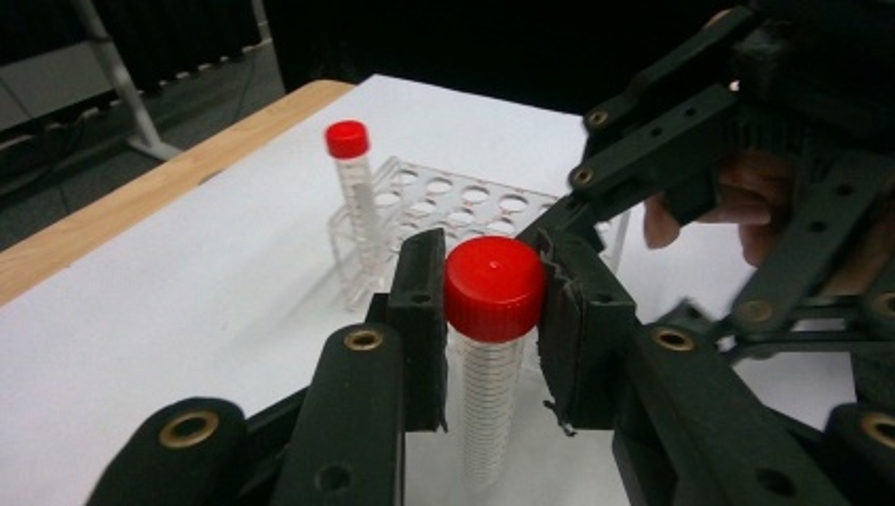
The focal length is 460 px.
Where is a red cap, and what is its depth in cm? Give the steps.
Location: (482, 313)
Edge pixels: (496, 237), (496, 342)
Apparent span = 342 - 237 = 105 px
Actual span ~ 2.0 cm
Depth = focal length * actual span / apparent span = 460 * 2.0 / 105 = 8.8 cm
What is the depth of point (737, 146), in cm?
13.9
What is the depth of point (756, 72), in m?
0.123
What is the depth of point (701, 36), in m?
0.141
